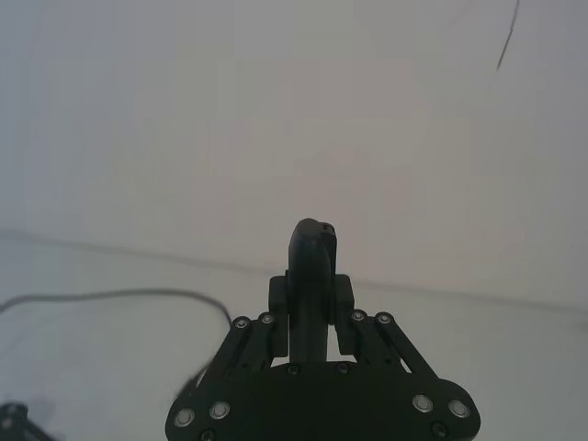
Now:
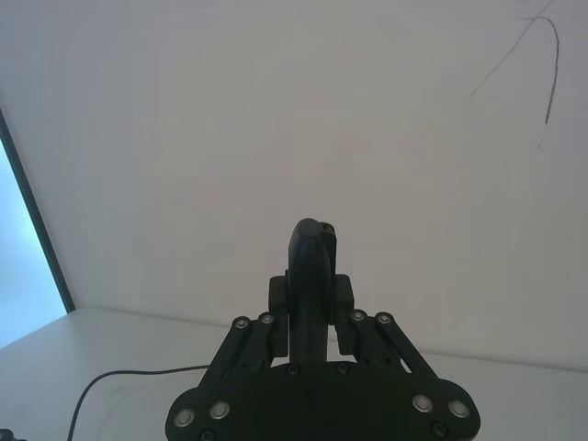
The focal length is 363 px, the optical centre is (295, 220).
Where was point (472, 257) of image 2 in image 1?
[414, 195]
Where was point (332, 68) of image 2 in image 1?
out of view
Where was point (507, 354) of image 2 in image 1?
[428, 286]
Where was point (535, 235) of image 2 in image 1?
[470, 178]
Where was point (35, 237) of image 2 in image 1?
out of view
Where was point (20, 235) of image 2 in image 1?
out of view
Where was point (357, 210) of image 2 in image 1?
[315, 139]
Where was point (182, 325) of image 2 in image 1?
[105, 251]
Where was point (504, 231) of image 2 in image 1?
[446, 173]
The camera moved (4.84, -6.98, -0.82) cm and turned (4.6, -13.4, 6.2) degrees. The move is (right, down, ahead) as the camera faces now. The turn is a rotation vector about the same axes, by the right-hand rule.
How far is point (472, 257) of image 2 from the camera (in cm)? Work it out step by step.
In image 1: (414, 195)
Lens distortion: small
Without the rotation = (414, 195) rotated by (-4.6, 13.4, -6.2) degrees = (515, 204)
Parallax in y = 204 - 257 = -53 px
Pixels from centre = 204 - 220 = -16 px
Depth = (focal length × move down - pixels from centre × move ahead) / parallax = (363 × (-6.98) - (-16) × (-0.82)) / (-53) = (-2533.74 - 13.12) / (-53) = -2546.86 / (-53) = 48.1 cm
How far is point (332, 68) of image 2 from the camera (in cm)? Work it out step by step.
In image 1: out of view, so can't triangulate
Depth by eye ≈ 46.2 cm
